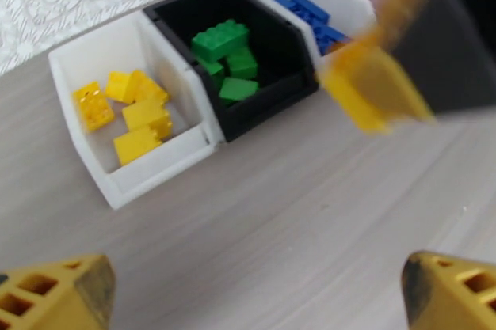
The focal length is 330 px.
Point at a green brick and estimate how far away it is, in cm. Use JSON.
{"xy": [241, 62], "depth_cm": 37.9}
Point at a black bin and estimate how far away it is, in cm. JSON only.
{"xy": [270, 42], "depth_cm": 37.1}
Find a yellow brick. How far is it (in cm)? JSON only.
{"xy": [96, 111], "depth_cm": 32.9}
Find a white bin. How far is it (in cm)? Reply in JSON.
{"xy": [129, 43], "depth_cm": 36.3}
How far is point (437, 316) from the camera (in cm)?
6.6
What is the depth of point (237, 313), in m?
0.232
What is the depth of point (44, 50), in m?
0.458
